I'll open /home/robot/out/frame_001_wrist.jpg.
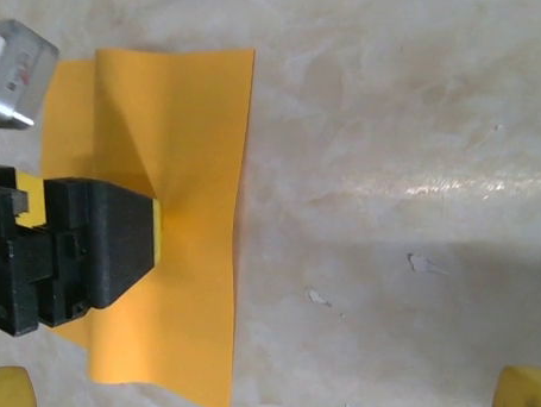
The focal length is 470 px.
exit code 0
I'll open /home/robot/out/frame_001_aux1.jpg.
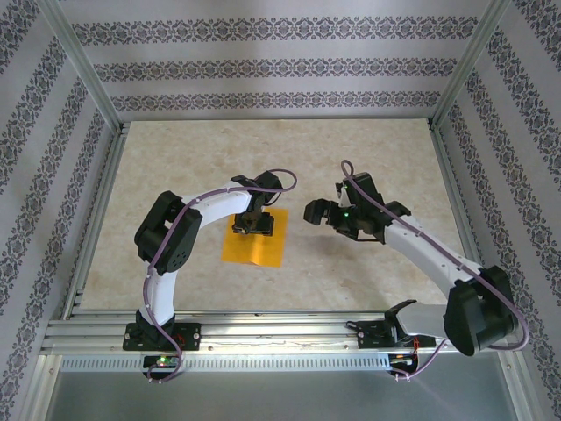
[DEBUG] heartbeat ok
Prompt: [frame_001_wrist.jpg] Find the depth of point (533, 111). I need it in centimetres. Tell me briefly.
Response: About 16.6 cm from the camera.

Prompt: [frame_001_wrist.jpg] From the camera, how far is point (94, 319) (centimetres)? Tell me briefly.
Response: I'd say 28.1 cm.

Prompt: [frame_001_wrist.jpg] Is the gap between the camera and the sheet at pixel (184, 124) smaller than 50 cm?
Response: Yes.

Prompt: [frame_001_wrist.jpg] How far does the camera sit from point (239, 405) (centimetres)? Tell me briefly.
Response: 24.8 cm or so.

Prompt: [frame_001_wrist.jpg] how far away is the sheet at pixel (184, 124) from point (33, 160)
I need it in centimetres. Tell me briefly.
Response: Estimated: 15.3 cm.

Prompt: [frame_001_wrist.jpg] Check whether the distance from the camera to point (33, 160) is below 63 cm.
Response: Yes.

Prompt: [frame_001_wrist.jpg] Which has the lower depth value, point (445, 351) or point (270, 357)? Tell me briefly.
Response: It looks like point (445, 351) is nearer.

